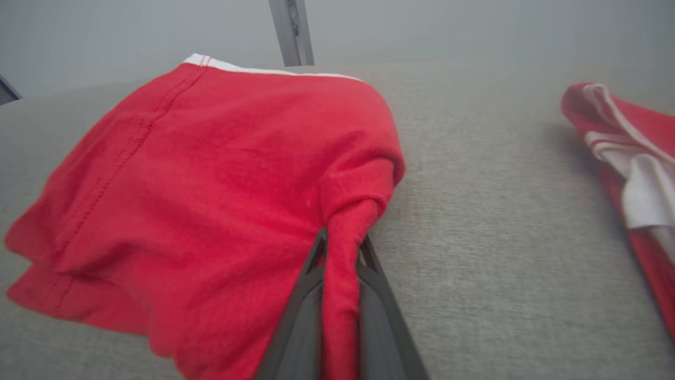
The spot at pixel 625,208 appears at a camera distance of one hundred twenty-two millimetres.
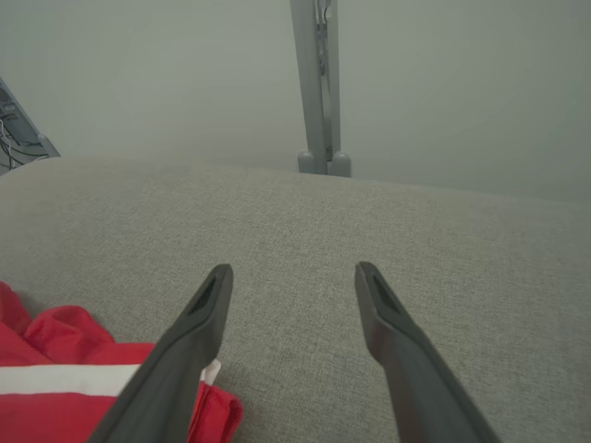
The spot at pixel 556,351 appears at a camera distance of one hundred seventy-nine millimetres.
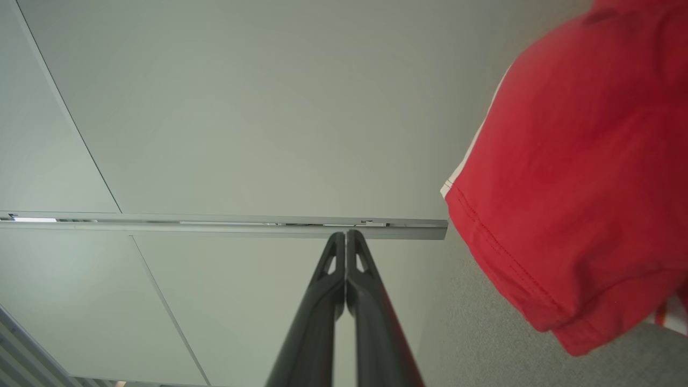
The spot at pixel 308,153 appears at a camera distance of six hundred ninety-two millimetres.
